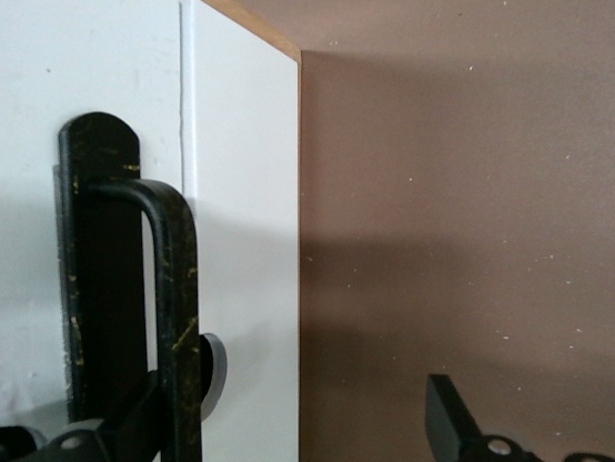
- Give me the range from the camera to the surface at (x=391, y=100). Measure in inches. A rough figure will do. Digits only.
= 10
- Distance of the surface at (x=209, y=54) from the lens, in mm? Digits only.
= 184
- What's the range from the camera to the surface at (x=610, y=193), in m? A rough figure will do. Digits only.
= 0.21
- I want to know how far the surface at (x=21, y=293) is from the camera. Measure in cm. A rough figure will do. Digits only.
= 12
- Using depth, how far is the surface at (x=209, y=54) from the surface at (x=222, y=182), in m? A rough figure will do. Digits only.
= 0.05
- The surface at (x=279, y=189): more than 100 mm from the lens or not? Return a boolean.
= true
